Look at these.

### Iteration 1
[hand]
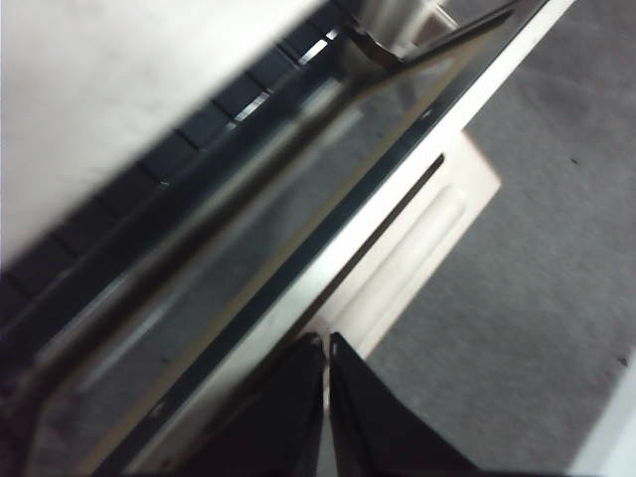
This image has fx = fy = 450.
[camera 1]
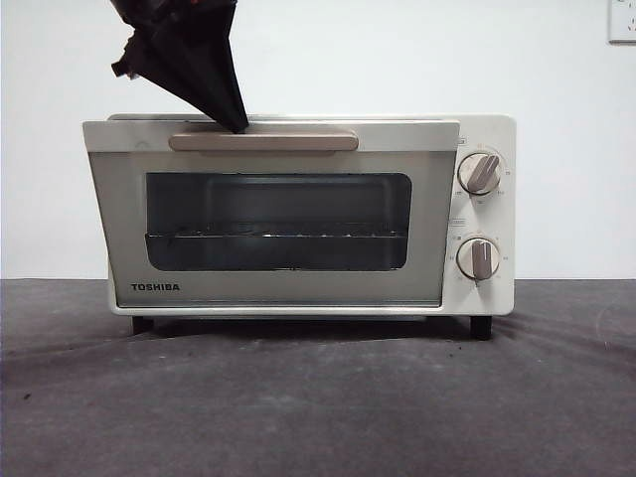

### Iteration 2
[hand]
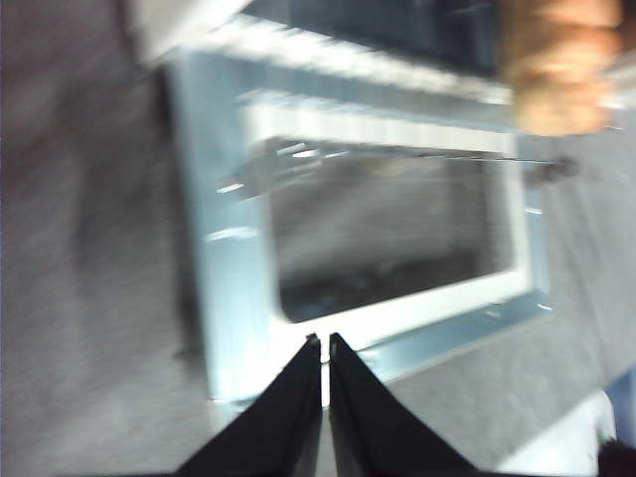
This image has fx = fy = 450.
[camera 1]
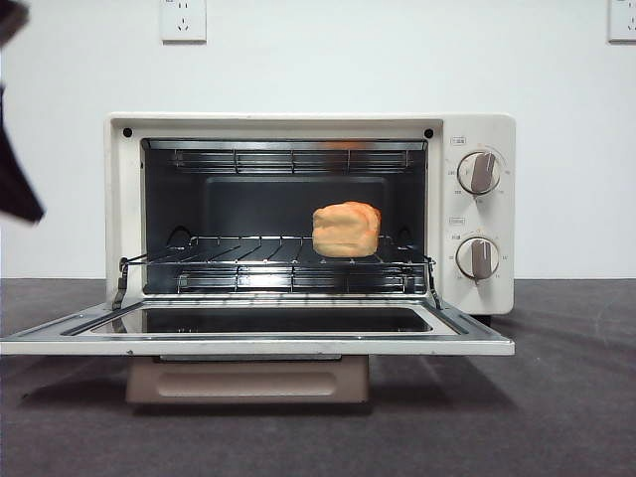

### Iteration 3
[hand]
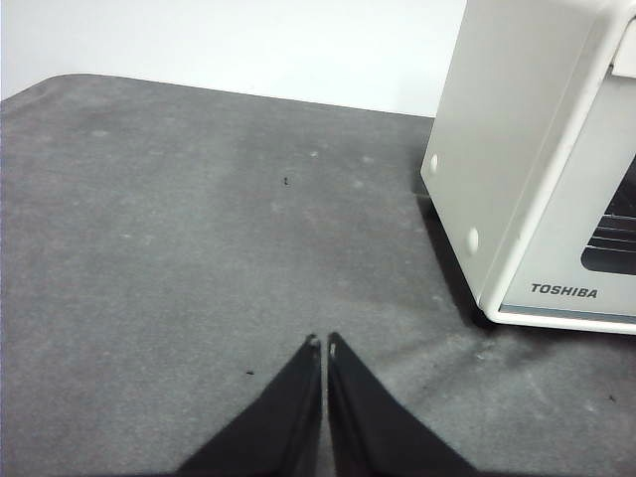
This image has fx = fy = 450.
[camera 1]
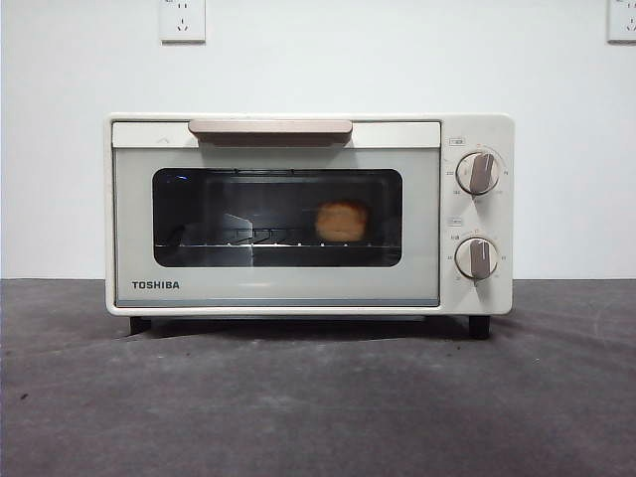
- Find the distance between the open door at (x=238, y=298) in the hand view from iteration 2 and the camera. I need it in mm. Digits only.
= 197
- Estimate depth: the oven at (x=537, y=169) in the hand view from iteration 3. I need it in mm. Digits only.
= 231
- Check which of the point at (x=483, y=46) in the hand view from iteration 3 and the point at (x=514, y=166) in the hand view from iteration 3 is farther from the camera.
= point at (x=483, y=46) in the hand view from iteration 3
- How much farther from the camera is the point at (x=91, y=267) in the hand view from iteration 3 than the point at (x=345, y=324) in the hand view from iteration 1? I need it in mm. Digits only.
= 174
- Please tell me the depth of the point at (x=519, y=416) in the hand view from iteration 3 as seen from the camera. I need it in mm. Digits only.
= 250
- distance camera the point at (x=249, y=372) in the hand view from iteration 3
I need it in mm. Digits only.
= 251
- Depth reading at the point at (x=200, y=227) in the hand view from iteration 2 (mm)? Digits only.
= 188
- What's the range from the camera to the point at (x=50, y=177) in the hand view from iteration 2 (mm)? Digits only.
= 189
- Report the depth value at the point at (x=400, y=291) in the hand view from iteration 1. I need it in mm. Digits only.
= 141
